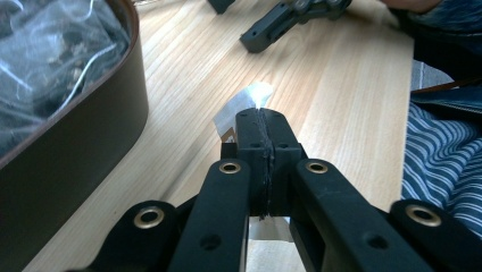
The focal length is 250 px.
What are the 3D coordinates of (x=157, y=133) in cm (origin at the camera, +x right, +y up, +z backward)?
(-5.0, 0.2, -14.8)

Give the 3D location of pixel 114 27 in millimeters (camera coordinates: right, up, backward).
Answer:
(-57, 49, -109)

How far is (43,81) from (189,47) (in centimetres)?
11.0

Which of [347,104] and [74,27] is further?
[347,104]

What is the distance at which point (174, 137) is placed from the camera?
0.149 metres

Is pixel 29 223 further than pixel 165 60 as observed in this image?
No

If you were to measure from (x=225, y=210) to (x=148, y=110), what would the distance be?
10.8 centimetres

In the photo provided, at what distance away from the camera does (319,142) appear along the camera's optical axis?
0.175 m

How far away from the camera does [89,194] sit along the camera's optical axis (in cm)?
12.2

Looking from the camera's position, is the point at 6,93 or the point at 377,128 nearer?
the point at 6,93

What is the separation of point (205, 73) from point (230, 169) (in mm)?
114

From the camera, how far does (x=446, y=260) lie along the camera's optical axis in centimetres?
4.8

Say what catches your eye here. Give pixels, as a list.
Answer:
- small white packet [247,104]

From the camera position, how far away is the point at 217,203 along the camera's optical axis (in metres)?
0.063

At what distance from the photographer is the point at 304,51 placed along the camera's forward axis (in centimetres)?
21.7

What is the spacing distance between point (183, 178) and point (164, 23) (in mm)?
127

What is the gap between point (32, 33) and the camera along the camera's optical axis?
9.6 cm

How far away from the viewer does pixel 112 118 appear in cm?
10.5
